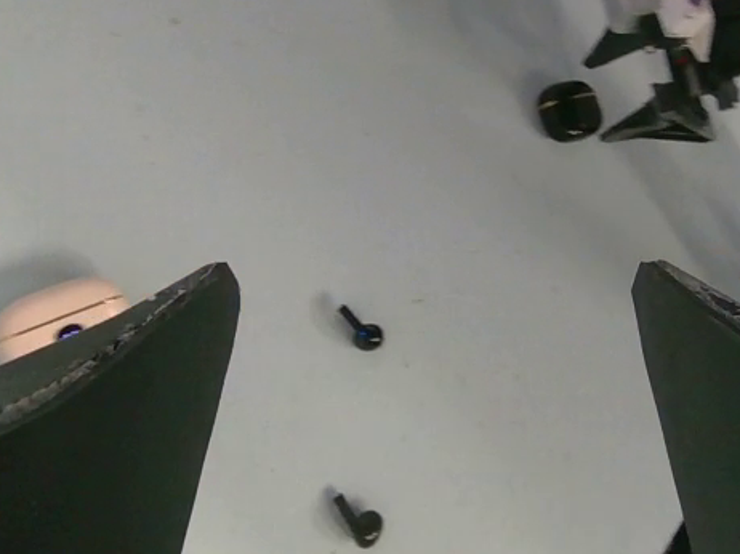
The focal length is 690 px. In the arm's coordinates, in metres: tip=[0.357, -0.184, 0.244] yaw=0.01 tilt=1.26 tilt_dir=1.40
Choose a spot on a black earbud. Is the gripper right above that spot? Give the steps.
Black earbud: at (369, 335)
Where the gripper would land: (201, 369)
Error right in the image ~ 0.085 m
Error up in the image ~ 0.022 m
Image right, in the arm's axes = (cos(yaw), sin(yaw)) = (cos(0.01), sin(0.01)) = (1.000, 0.010)
Image up, in the arm's axes = (-sin(yaw), cos(yaw)) = (-0.010, 1.000)
Move = error right * image right + error up * image up = 0.085 * (1.000, 0.010) + 0.022 * (-0.010, 1.000) = (0.085, 0.023) m
Goal = tip + move = (0.357, -0.184) + (0.085, 0.023) = (0.442, -0.161) m
Length of the move = sqrt(0.085**2 + 0.023**2) = 0.088 m
Lined up (within 0.02 m)? 0.088 >= 0.02, so no
